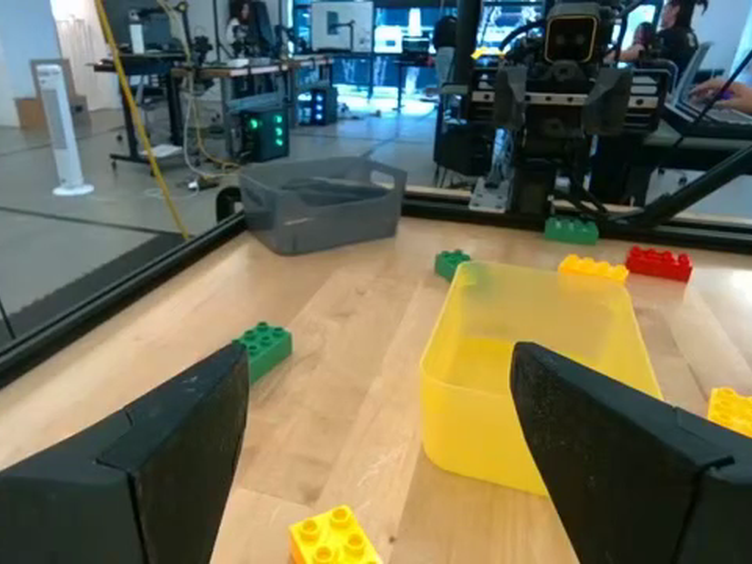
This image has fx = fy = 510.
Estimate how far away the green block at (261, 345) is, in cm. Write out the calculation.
Physical size ~ 3.5 cm
Edge pixels: (249, 329), (275, 364)
Apparent size = sqrt((275 - 249)**2 + (364 - 329)**2) = 44 px
Distance = focal length * physical size / apparent size = 510 * 3.5 / 44 = 40.6 cm
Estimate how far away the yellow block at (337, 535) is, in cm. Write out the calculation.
Physical size ~ 3.5 cm
Edge pixels: (290, 535), (365, 535)
Apparent size = 365 - 290 = 75 px
Distance = focal length * physical size / apparent size = 510 * 3.5 / 75 = 23.8 cm
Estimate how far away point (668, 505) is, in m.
0.064
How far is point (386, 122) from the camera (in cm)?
432.1
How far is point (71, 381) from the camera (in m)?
0.373
